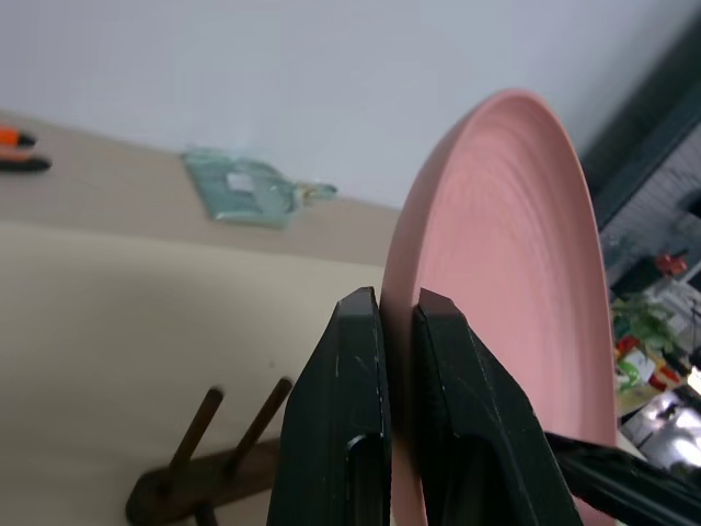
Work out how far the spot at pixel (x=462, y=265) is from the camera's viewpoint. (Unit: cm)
Its depth is about 16.4 centimetres.
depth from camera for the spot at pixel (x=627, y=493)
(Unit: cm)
Looks like 14.3 centimetres.
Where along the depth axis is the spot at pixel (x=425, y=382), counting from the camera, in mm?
Maybe 71 millimetres.
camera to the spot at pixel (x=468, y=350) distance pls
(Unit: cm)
About 7.2 centimetres from the camera.
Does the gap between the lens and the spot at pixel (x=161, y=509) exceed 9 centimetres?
Yes.
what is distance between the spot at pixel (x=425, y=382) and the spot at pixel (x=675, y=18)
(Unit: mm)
It comes to 1140 millimetres.
